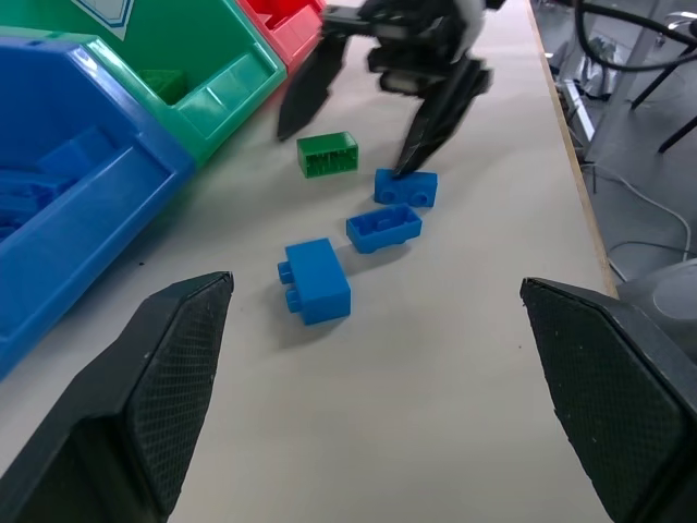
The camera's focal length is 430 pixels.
Could you tell me whether the green block at x=325, y=155 would fit into a gap 4 cm wide? Reply YES or NO.

YES

The green block at x=325, y=155 — how long is it, in cm?

3.5 cm

Would you say the green block at x=325, y=155 or the small blue brick at x=318, y=293 is farther from the camera?

the green block

